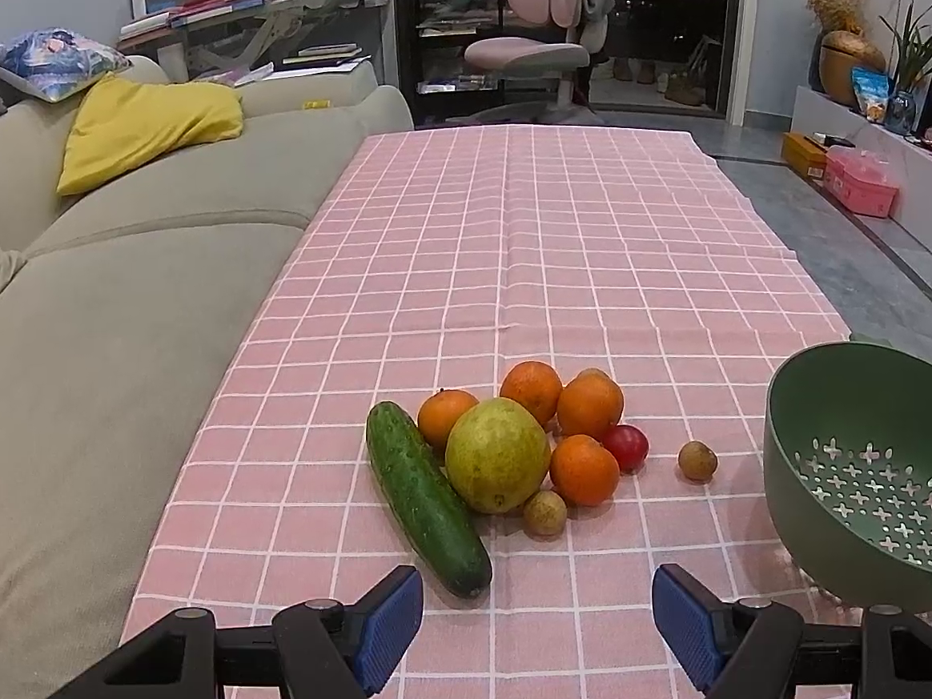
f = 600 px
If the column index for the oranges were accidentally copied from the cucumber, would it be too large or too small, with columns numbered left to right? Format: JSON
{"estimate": "too small"}

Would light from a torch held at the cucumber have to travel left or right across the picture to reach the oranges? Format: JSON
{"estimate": "right"}

